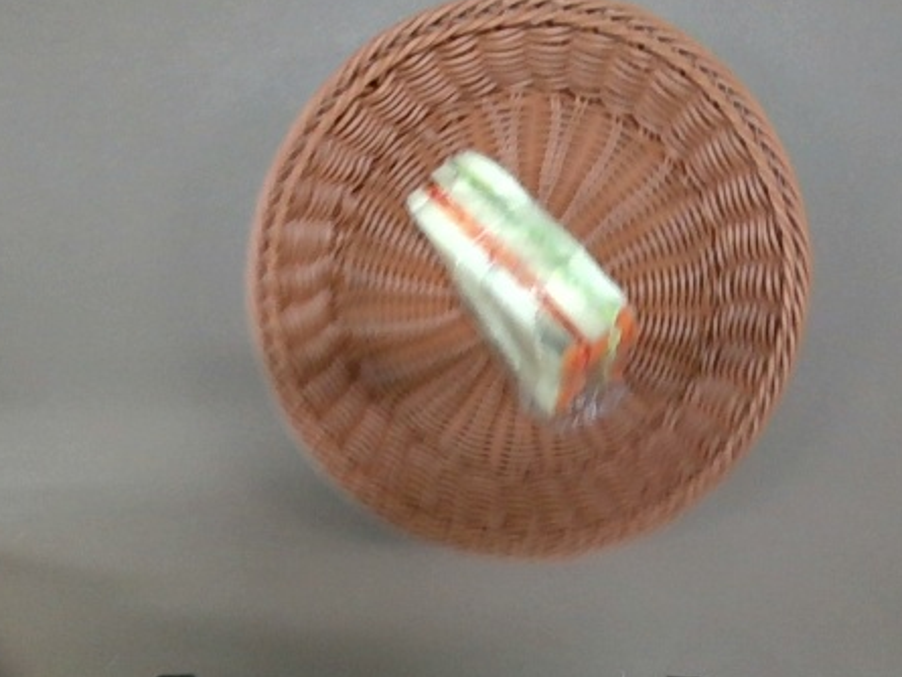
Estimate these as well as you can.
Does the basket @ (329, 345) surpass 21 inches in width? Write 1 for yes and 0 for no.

0

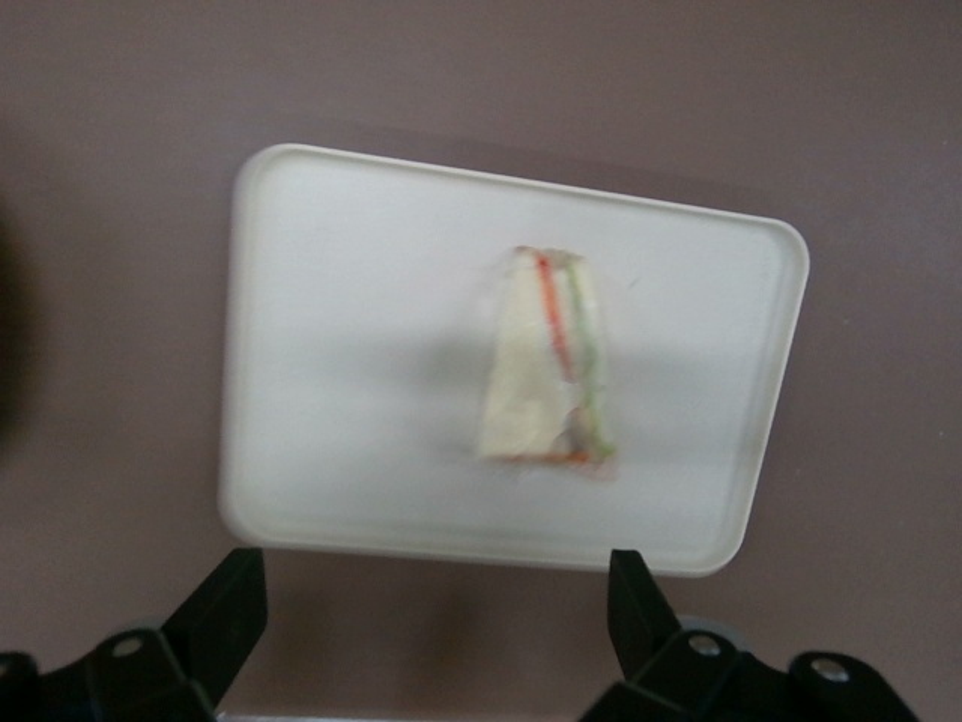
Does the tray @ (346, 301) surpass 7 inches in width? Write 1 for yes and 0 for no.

1

